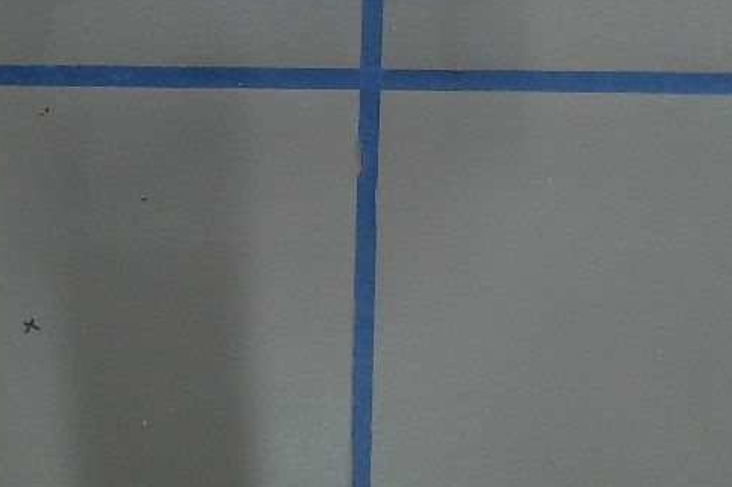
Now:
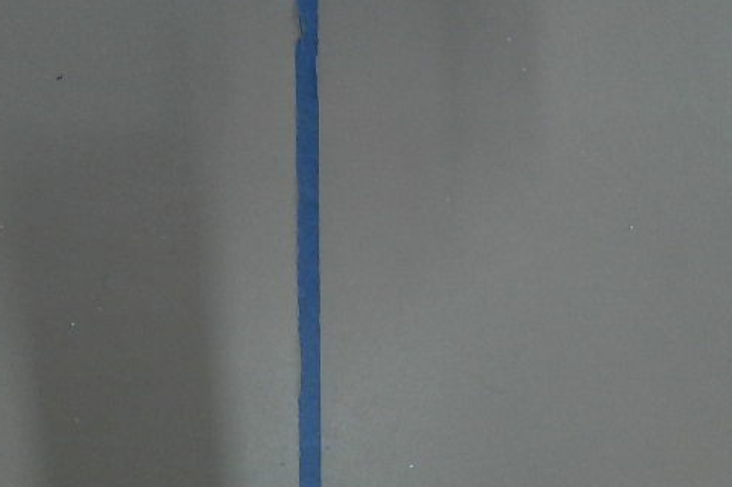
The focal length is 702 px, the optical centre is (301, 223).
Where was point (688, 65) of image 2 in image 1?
[711, 207]
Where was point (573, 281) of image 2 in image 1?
[605, 398]
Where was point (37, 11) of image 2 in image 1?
[127, 140]
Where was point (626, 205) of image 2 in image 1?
[654, 331]
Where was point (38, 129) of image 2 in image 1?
[122, 245]
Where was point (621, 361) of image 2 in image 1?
[649, 474]
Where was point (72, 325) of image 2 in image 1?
[143, 423]
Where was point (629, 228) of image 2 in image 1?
[657, 351]
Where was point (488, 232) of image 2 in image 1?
[527, 351]
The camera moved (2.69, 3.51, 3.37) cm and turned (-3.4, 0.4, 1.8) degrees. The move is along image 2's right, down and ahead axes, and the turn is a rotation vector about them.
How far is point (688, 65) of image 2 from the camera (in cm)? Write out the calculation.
Match in image 1: (711, 207)
Lens distortion: small
Without the rotation = (711, 207) rotated by (3.4, -0.4, -1.8) degrees = (705, 153)
Shift in y = 153 - 65 = 88 px
Pixels from centre = 153 - 223 = -70 px
Depth = (focal length * move down - pixels from centre * move ahead) / shift = (702 * 3.51 - (-70) * 3.37) / 88 = (2464.02 - (-235.9)) / 88 = 2699.92 / 88 = 30.7 cm
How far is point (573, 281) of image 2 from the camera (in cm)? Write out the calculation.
Match in image 1: (605, 398)
Lens distortion: small
Without the rotation = (605, 398) rotated by (3.4, -0.4, -1.8) degrees = (600, 345)
Shift in y = 345 - 281 = 64 px
Pixels from centre = 345 - 223 = 122 px
Depth = (focal length * move down - pixels from centre * move ahead) / shift = (702 * 3.51 - 122 * 3.37) / 64 = (2464.02 - 411.14) / 64 = 2052.88 / 64 = 32.1 cm
